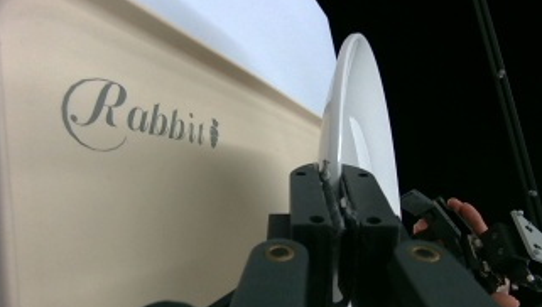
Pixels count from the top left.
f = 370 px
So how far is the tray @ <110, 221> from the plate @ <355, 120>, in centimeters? 15.0 cm
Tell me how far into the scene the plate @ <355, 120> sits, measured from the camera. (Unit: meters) 0.228 m
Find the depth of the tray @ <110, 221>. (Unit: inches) 5.7 in
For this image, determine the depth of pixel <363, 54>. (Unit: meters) 0.215 m
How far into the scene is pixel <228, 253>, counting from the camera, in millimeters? 217 mm
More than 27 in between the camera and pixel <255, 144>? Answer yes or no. No
